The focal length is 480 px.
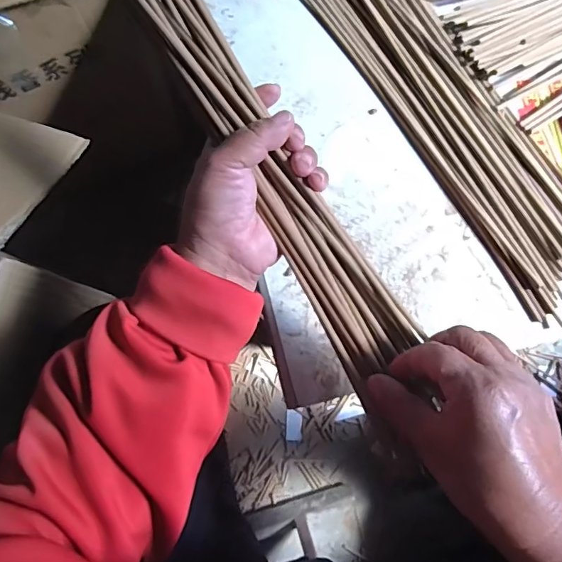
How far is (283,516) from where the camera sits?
743mm

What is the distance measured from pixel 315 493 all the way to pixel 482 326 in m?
0.484

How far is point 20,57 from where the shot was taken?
0.532 meters

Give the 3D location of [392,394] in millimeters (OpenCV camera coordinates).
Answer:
(65, 65, 285)

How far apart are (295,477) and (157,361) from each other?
563mm

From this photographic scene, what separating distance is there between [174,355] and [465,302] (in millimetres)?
236

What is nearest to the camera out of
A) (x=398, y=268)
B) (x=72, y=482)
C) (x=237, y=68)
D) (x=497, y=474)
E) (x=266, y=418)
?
(x=497, y=474)

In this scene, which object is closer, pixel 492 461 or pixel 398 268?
pixel 492 461

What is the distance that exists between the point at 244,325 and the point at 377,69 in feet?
0.881

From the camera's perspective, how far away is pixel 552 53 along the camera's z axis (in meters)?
0.421

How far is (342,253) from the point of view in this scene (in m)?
0.311

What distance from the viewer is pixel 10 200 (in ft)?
1.384

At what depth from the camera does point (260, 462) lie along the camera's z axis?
0.771 meters

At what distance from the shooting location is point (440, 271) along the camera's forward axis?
39.5cm

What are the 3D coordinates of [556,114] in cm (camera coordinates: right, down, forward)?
(23.8, -14.5, 41.6)

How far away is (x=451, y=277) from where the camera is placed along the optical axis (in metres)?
0.394

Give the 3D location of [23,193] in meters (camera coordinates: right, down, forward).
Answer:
(-0.231, -0.079, 0.425)

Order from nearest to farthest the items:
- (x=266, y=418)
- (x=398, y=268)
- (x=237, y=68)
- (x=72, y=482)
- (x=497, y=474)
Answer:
(x=497, y=474)
(x=72, y=482)
(x=237, y=68)
(x=398, y=268)
(x=266, y=418)

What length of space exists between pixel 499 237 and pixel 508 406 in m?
0.195

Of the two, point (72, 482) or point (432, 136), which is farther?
point (432, 136)

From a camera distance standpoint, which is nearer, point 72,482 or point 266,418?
point 72,482

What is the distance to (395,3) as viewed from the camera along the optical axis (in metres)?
0.433

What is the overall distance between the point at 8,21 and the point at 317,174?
0.407 meters
